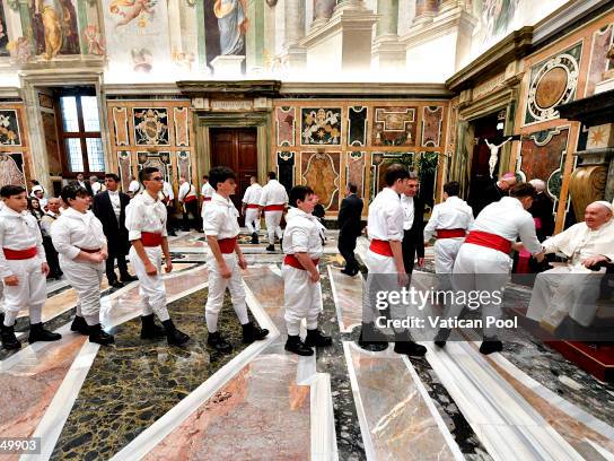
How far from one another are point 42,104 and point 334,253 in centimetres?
963

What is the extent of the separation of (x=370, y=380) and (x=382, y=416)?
1.26ft

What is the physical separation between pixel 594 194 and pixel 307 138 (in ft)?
21.3

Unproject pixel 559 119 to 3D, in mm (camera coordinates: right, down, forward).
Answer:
(3754, -1656, 4668)

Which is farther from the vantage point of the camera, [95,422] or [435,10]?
[435,10]

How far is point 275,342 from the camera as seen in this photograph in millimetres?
3109

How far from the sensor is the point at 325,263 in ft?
18.6

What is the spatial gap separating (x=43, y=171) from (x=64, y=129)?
1.60 m

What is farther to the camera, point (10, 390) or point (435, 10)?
point (435, 10)

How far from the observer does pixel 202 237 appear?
7.84m

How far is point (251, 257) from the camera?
603 cm

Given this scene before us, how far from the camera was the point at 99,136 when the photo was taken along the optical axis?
31.9 feet

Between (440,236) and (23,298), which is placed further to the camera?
(440,236)

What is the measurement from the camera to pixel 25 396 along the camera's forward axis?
2.29m

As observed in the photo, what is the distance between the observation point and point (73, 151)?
9731 mm

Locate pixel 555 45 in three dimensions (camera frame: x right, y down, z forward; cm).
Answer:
(377, -280, 475)

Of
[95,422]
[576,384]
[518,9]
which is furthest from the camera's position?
[518,9]

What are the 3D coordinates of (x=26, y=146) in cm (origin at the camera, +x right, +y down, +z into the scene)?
(-820, -246, 880)

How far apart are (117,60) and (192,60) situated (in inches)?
81.8

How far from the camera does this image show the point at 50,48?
8304 millimetres

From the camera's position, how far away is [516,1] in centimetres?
556

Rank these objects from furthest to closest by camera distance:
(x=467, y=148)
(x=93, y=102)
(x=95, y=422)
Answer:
(x=93, y=102)
(x=467, y=148)
(x=95, y=422)

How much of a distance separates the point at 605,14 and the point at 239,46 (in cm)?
751
